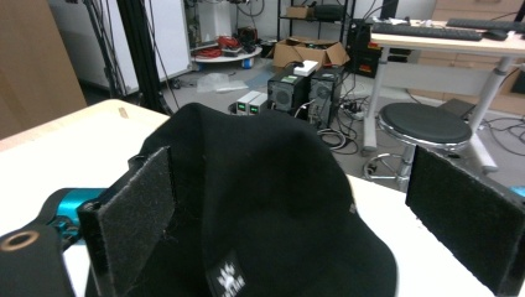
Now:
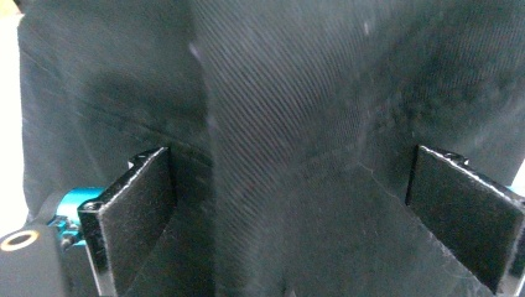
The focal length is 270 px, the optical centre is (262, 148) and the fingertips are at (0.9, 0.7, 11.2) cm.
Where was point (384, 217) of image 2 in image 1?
[290, 237]
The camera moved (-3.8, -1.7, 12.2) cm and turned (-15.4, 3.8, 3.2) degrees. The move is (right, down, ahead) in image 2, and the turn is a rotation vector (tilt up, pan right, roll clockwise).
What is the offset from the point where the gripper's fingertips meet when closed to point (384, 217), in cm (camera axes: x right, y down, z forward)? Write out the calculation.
Match in image 1: (290, 237)
Lens distortion: small
Corrected for the turn = (290, 237) rotated by (15.4, -3.8, -3.2) degrees = (274, 160)
Disparity in x = 274 - 384 = -110 px
Pixels from centre = 274 - 262 = 12 px
Depth = (focal length · move right - pixels from centre · move ahead) / disparity = (270 · (-3.8) - 12 · 12.2) / (-110) = (-1026 - 146.4) / (-110) = -1172.4 / (-110) = 10.7 cm
Right of the camera = (x - centre x) · depth / focal length = (384 - 262) · 10.7 / 270 = 4.8 cm
Down from the camera = (y - centre y) · depth / focal length = (217 - 148) · 10.7 / 270 = 2.7 cm
From the fingertips = (right, down, depth) - fingertips = (4.8, 2.7, 10.7) - (0.9, 0.7, 11.2) = (3.9, 2.0, -0.5) cm
Between the fingers? no
